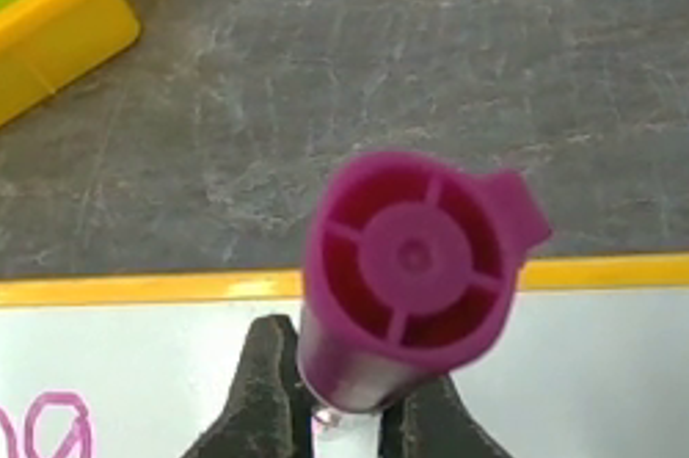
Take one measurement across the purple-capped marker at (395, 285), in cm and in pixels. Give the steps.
Physical size ≈ 1.4 cm
Endpoints: (304, 269), (508, 306)
Apparent size = sqrt((508 - 304)^2 + (306 - 269)^2) = 207 px
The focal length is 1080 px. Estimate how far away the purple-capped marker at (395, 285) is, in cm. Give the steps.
Distance = focal length * physical size / apparent size = 1080 * 1.4 / 207 = 7.3 cm
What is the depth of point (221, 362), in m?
0.23
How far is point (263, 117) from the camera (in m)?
0.48
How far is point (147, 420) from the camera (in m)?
0.23
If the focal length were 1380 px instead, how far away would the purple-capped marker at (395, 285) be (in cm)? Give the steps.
Distance = focal length * physical size / apparent size = 1380 * 1.4 / 207 = 9.3 cm
